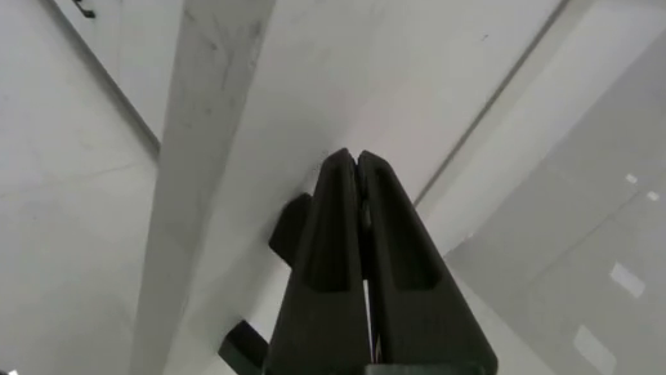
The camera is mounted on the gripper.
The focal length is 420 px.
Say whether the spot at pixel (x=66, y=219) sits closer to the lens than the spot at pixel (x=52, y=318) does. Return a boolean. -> False
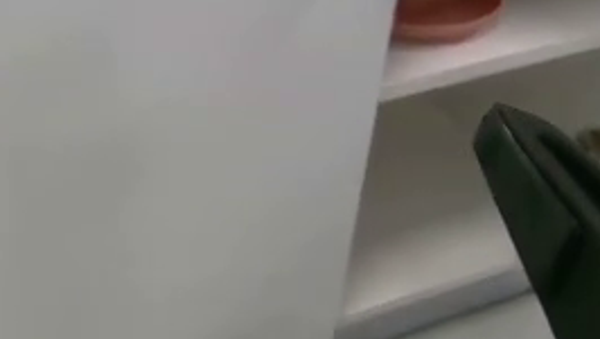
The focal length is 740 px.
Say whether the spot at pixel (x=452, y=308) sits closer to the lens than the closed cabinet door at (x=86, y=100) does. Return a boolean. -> False
